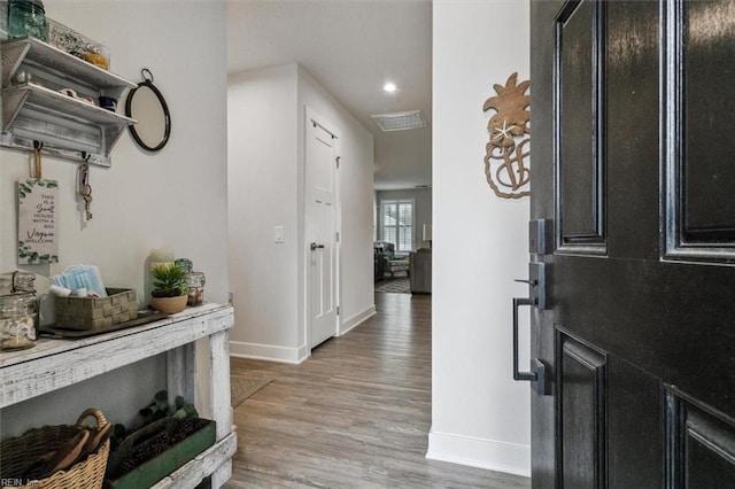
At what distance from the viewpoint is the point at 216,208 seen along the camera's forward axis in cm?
185

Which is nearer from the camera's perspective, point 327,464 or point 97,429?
point 97,429

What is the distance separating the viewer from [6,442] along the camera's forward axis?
103 cm

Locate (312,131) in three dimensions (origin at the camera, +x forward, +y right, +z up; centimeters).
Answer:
(347, -52, 108)

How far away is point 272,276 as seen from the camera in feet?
10.6

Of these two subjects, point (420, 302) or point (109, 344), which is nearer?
point (109, 344)

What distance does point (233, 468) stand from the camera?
5.56 ft

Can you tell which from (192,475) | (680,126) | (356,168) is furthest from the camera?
(356,168)

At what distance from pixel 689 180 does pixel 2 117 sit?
154 centimetres

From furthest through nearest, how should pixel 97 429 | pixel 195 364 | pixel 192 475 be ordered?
pixel 195 364
pixel 192 475
pixel 97 429

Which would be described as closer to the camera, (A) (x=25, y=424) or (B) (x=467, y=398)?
(A) (x=25, y=424)

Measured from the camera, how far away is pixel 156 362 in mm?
1558

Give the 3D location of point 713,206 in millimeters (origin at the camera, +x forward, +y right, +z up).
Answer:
(371, 354, 39)

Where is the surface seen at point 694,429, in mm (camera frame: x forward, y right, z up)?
(389, 351, -199)

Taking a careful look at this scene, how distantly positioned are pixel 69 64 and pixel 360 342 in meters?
3.19

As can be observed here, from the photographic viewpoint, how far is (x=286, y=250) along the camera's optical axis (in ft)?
10.5

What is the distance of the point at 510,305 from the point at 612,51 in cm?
130

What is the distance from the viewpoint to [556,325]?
0.72m

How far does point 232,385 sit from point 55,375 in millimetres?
1868

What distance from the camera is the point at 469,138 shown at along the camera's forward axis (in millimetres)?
1714

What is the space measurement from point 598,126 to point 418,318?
4469mm

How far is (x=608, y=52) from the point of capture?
54 cm

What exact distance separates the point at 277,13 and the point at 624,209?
8.65 ft
